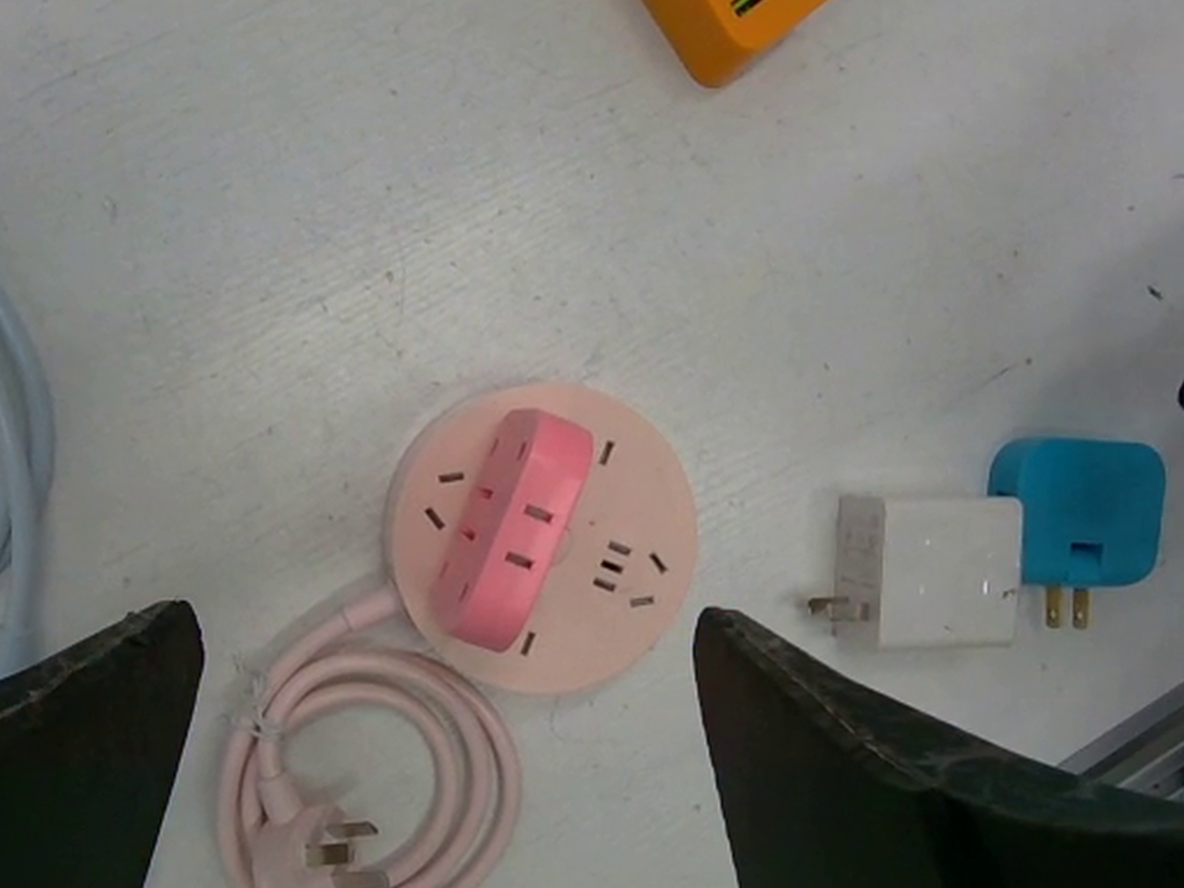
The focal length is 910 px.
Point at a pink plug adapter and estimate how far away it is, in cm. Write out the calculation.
Position in the image: (522, 504)
Endpoints: (464, 641), (558, 416)
Size in the image = √((558 - 464)² + (641 - 416)²) = 244 px
Physical size ≈ 6.2 cm
Distance from the camera = focal length × physical size / size in the image = 910 × 6.2 / 244 = 23.1 cm
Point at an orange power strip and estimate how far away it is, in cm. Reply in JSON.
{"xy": [721, 12], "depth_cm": 28.3}
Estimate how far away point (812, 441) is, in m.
0.33
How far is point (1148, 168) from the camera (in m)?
0.35
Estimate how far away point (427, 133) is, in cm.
29.9
